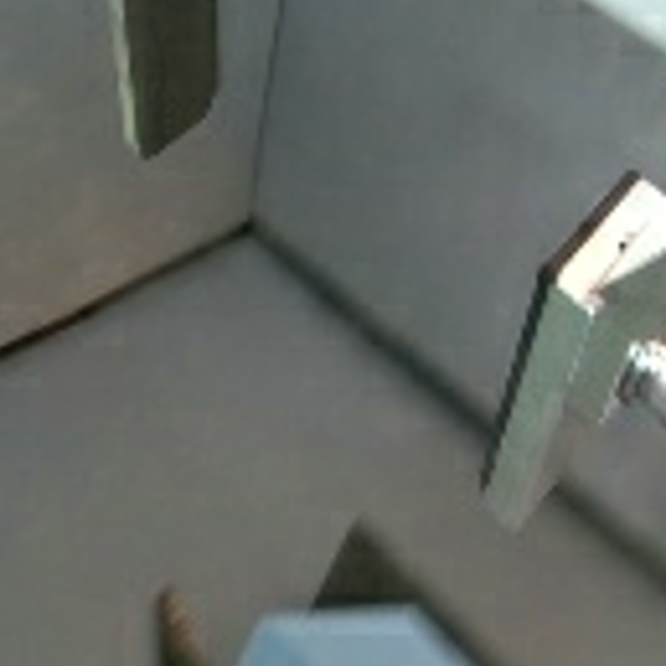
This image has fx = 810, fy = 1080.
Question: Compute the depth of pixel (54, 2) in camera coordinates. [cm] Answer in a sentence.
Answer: In this image, the depth of pixel (54, 2) is roughly 46.7 centimeters.

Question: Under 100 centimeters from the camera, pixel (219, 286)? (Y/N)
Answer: Y

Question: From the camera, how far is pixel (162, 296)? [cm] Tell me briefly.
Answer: Looking through the camera, pixel (162, 296) is about 48.4 centimeters away.

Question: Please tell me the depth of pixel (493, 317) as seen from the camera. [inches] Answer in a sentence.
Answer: From the viewpoint of this photo, pixel (493, 317) is 17.6 inches away.

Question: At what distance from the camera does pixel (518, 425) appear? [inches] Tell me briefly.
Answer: Pixel (518, 425) sits 5.0 inches from the camera.

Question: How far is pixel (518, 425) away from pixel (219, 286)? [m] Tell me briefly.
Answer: The Euclidean distance from pixel (518, 425) to pixel (219, 286) measures 0.385 meters.

